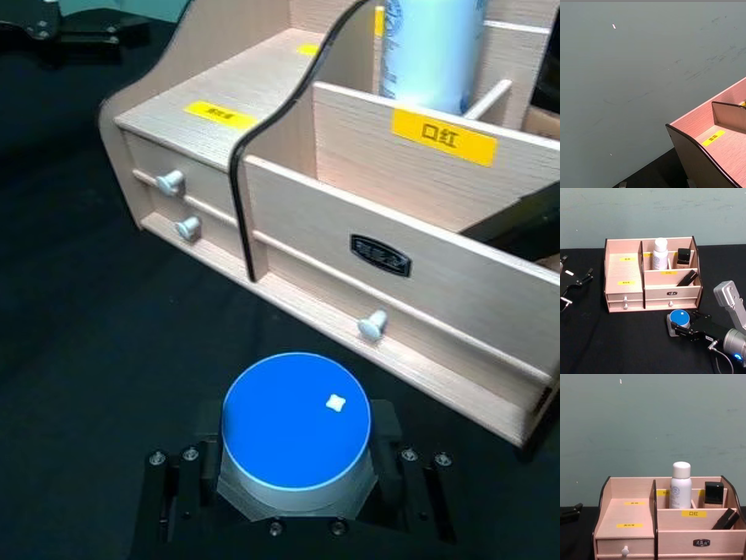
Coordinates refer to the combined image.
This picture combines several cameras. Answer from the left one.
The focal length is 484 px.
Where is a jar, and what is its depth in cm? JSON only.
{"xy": [296, 425], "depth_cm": 15.1}
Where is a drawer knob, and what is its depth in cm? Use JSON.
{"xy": [371, 327], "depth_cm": 23.0}
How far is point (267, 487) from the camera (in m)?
0.142
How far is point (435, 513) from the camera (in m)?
0.124
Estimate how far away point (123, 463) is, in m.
0.225
